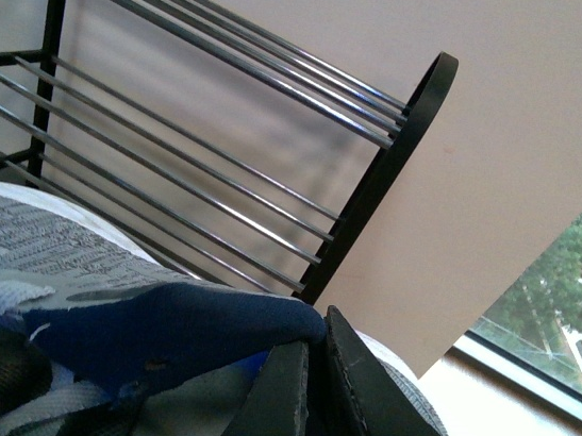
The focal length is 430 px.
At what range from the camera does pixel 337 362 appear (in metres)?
0.079

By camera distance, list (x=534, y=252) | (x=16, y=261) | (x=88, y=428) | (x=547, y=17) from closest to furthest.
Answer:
(x=88, y=428)
(x=16, y=261)
(x=547, y=17)
(x=534, y=252)

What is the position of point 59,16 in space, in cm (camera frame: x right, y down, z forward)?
(-31.8, -27.7, 57.3)

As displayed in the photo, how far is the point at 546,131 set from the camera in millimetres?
487

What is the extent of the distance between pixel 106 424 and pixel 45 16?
0.669m

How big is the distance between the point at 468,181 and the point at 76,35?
0.567m

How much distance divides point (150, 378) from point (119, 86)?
0.590 metres

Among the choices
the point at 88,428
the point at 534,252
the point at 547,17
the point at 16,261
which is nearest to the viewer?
the point at 88,428

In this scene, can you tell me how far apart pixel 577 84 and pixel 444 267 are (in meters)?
0.268

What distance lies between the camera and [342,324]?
0.288ft

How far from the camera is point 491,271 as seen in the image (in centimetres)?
57.9

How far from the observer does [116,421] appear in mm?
96

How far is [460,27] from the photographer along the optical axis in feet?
1.522

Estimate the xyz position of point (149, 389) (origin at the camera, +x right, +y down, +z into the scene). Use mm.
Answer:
(-32, 39, 94)

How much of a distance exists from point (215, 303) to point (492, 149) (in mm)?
503

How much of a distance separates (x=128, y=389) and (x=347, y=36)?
48.6cm

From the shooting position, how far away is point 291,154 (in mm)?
576

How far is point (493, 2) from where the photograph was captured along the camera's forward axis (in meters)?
0.448

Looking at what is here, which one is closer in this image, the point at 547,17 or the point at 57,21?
the point at 547,17

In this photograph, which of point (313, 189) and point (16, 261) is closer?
point (16, 261)

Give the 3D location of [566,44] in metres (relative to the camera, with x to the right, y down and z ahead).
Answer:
(0.287, -0.181, 0.447)

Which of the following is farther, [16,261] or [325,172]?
[325,172]

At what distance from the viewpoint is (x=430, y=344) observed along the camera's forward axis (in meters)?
0.655
